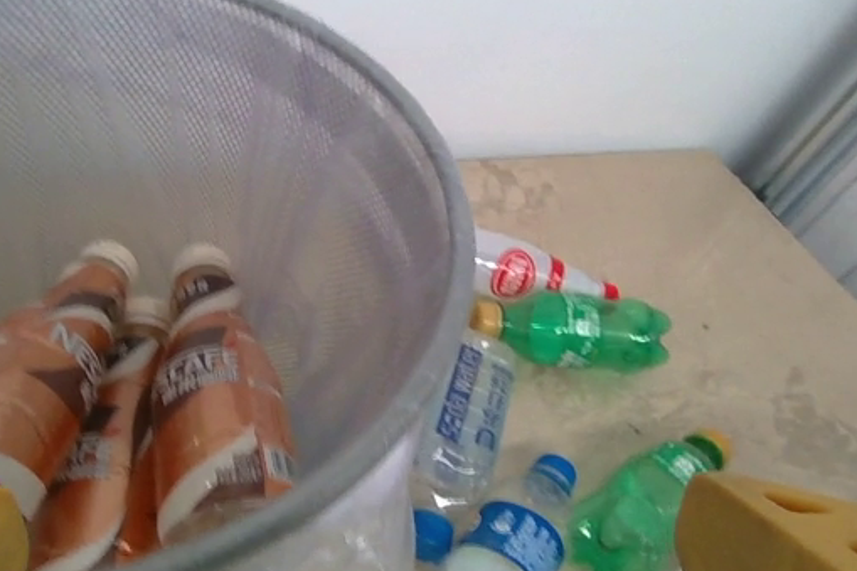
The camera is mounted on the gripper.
Query: Approaching the yellow cap at [485, 319] to sweep it over to the brown bottle at [2, 415]: come at it from the left or right, in camera terms?
Result: right
Query: If this photo were rotated 90 degrees counterclockwise, would the brown bottle at [2, 415] end up below or above the yellow cap at [485, 319]?
Result: below
